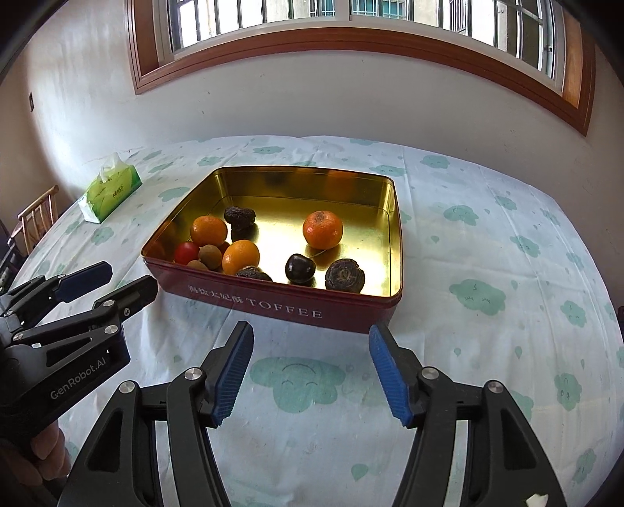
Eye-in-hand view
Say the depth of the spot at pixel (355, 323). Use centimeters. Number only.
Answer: 17.8
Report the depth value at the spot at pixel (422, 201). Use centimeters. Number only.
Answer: 31.3
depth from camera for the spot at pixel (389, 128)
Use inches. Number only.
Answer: 20.8
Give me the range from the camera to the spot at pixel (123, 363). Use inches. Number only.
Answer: 3.1
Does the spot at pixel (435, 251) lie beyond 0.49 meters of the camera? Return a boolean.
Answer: False
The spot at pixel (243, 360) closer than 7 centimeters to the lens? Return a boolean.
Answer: False
